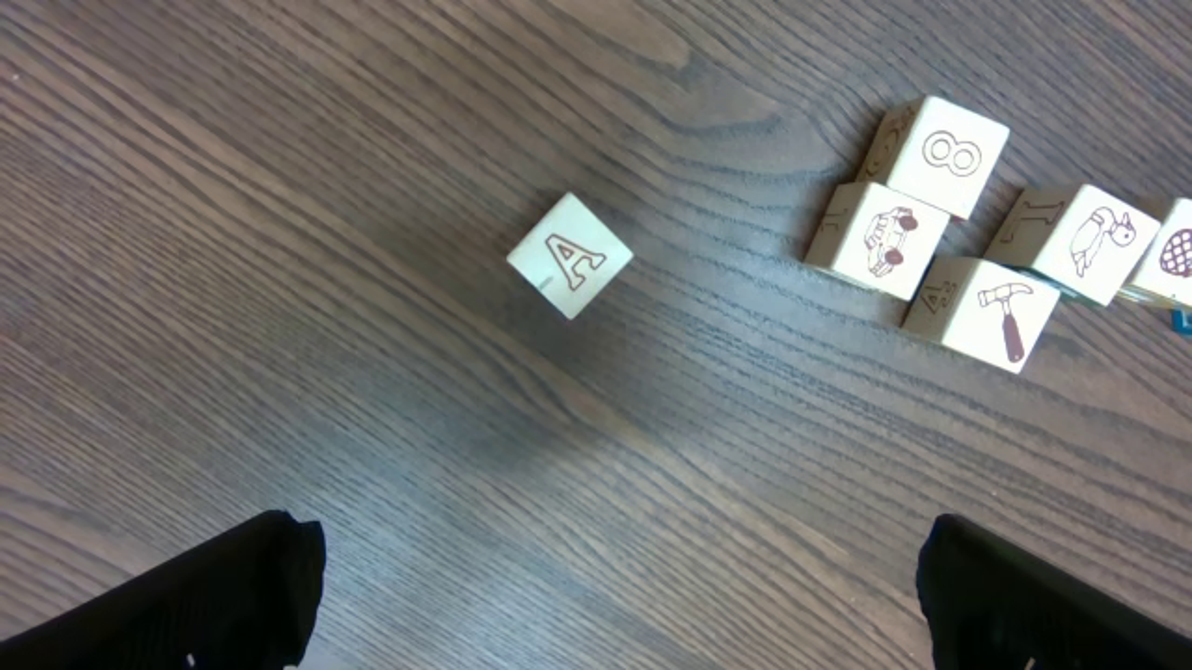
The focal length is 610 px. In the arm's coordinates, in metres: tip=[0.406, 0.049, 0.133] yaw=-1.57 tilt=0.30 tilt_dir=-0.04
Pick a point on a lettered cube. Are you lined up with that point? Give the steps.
Lettered cube: pixel (1073, 235)
Going straight down, the gripper lands at: (591, 369)
Offset right in the image ~ 0.155 m
Offset up in the image ~ 0.052 m
Image right, in the arm's axes = (cos(yaw), sin(yaw)) = (cos(-1.57), sin(-1.57)) = (0.001, -1.000)
Image up, in the arm's axes = (-sin(yaw), cos(yaw)) = (1.000, 0.001)
Move = offset right * image right + offset up * image up = 0.155 * (0.001, -1.000) + 0.052 * (1.000, 0.001) = (0.052, -0.155) m
Target = tip + move = (0.406, 0.049) + (0.052, -0.155) = (0.458, -0.106) m
Distance to move = sqrt(0.052**2 + (-0.155)**2) = 0.163 m
Lined up (within 0.02 m)? 0.163 >= 0.02, so no
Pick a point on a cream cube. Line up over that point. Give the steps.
Cream cube: pixel (568, 257)
Going straight down, the gripper lands at: (591, 369)
Offset right in the image ~ -0.008 m
Offset up in the image ~ 0.043 m
Image right, in the arm's axes = (cos(yaw), sin(yaw)) = (cos(-1.57), sin(-1.57)) = (0.001, -1.000)
Image up, in the arm's axes = (-sin(yaw), cos(yaw)) = (1.000, 0.001)
Move = offset right * image right + offset up * image up = -0.008 * (0.001, -1.000) + 0.043 * (1.000, 0.001) = (0.043, 0.008) m
Target = tip + move = (0.406, 0.049) + (0.043, 0.008) = (0.449, 0.057) m
Distance to move = sqrt(0.043**2 + 0.008**2) = 0.044 m
Already lined up (within 0.02 m)? 0.044 >= 0.02, so no
